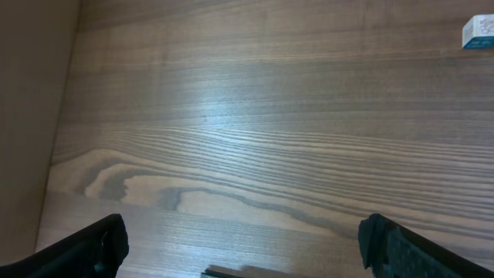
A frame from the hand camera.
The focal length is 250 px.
**does the gripper need to shift left to line up with the white cube
(yes/no)**
No

**How far ahead of the fingertips, along the gripper's axis, is the white cube?**
About 0.284 meters

**How far is the white cube from the tool's pointing line, up or down, in the wrist camera image?**
Up: 0.061 meters

